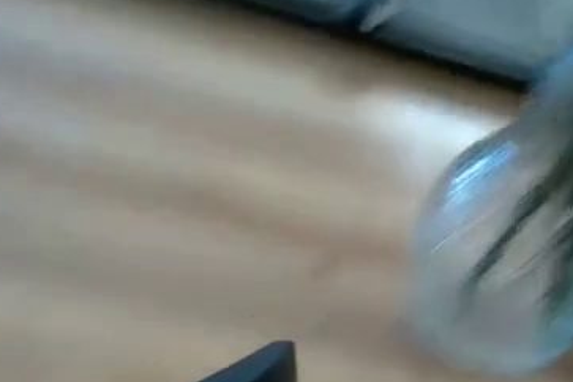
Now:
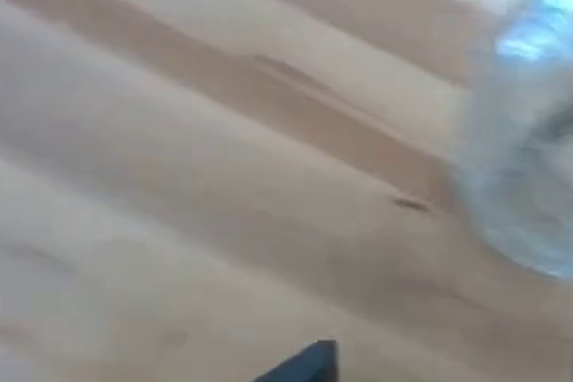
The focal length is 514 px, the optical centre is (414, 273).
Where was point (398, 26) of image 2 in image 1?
[314, 125]
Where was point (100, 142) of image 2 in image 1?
[92, 226]
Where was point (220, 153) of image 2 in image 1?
[188, 223]
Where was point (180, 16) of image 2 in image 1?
[149, 136]
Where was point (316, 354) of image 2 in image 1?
on the gripper
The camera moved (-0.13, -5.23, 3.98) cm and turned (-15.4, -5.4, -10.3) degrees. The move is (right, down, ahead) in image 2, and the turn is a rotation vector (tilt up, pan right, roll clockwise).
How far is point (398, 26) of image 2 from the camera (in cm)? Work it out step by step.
In image 1: (314, 125)
Lens distortion: small
Corrected for the turn = (314, 125) rotated by (15.4, 5.4, 10.3) degrees = (398, -52)
Shift in y = -52 − 26 = -78 px
Pixels from centre = -52 − 273 = -325 px
Depth = (focal length × move down − pixels from centre × move ahead) ÷ shift = (514 × (-5.23) − (-325) × 3.98) ÷ (-78) = (-2688.22 − (-1293.5)) ÷ (-78) = -1394.72 ÷ (-78) = 17.9 cm
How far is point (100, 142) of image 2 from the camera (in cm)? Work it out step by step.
In image 1: (92, 226)
Lens distortion: small
Corrected for the turn = (92, 226) rotated by (15.4, 5.4, 10.3) degrees = (160, 31)
Shift in y = 31 − 142 = -111 px
Pixels from centre = 31 − 273 = -242 px
Depth = (focal length × move down − pixels from centre × move ahead) ÷ shift = (514 × (-5.23) − (-242) × 3.98) ÷ (-111) = (-2688.22 − (-963.16)) ÷ (-111) = -1725.06 ÷ (-111) = 15.5 cm
